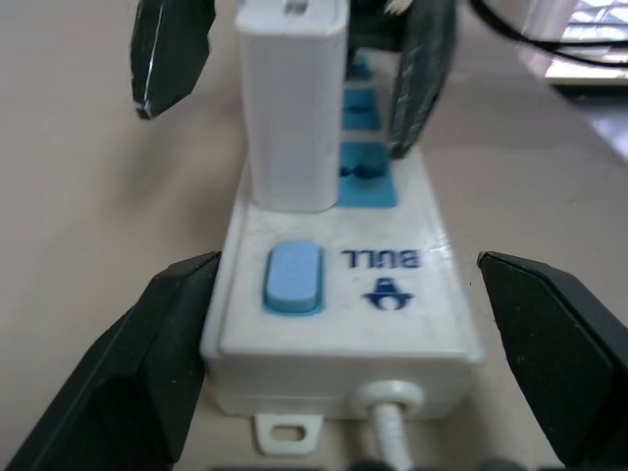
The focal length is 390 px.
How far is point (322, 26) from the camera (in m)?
0.075
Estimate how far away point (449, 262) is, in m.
0.095
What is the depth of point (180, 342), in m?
0.074
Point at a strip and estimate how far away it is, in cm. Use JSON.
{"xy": [339, 304], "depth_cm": 8.5}
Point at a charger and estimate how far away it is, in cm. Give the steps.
Position in the image: (292, 109)
Edges: (243, 105), (341, 105)
Size in the image = 341 - 243 = 98 px
Real size ≈ 2.2 cm
Depth = focal length · real size / size in the image = 390 · 2.2 / 98 = 8.8 cm
